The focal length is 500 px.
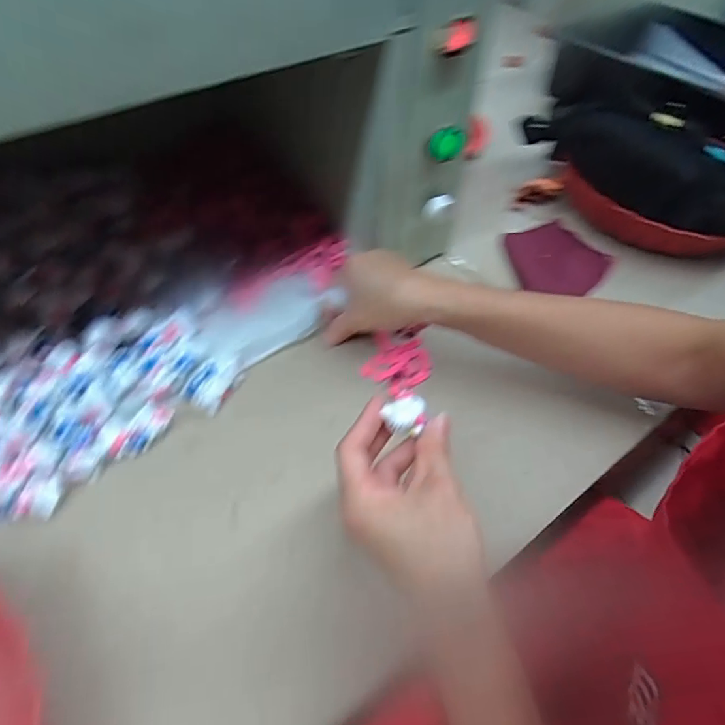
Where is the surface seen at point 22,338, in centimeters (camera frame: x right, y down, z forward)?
(-25.5, -1.8, 37.4)

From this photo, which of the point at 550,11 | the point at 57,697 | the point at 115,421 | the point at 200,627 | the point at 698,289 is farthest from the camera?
the point at 550,11

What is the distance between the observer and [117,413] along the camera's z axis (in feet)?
1.292

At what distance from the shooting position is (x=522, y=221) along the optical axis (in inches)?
23.30

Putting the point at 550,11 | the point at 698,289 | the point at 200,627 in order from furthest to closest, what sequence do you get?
1. the point at 550,11
2. the point at 698,289
3. the point at 200,627

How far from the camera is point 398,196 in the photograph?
457 millimetres

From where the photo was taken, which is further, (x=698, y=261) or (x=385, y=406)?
(x=698, y=261)

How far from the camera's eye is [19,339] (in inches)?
14.68

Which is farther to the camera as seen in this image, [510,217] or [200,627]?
[510,217]

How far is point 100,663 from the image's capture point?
31.9 centimetres

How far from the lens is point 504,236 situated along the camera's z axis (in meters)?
0.570

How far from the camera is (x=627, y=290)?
553 millimetres

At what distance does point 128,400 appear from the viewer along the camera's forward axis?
1.298ft

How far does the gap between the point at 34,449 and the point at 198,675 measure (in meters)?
0.193

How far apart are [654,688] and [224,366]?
13.97 inches

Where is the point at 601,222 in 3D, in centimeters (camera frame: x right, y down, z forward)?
(27.7, -16.3, 57.8)

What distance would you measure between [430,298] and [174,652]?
1.019 feet

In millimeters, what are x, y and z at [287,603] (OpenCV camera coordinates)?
(-55, 174, 360)

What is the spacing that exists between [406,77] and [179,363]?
28.3 centimetres

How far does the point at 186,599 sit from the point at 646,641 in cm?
29.0

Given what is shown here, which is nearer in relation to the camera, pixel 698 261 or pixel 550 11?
pixel 698 261

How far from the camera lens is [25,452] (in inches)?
13.91

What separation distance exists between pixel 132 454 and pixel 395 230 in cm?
30.8
